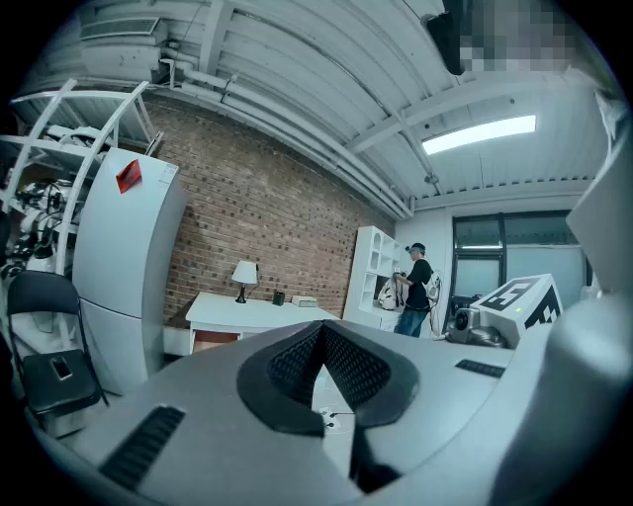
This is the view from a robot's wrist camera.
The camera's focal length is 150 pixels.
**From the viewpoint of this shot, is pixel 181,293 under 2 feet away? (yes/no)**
No

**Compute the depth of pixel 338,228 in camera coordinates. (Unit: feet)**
7 feet

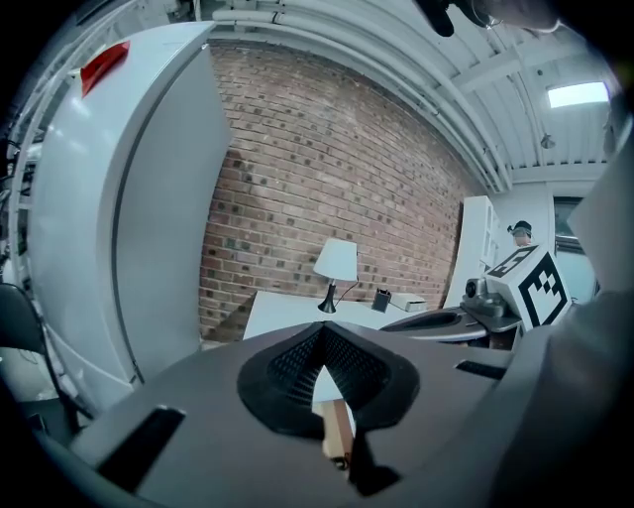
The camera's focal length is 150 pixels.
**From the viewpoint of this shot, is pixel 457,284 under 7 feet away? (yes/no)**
Yes

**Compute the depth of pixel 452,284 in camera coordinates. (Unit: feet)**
4 feet

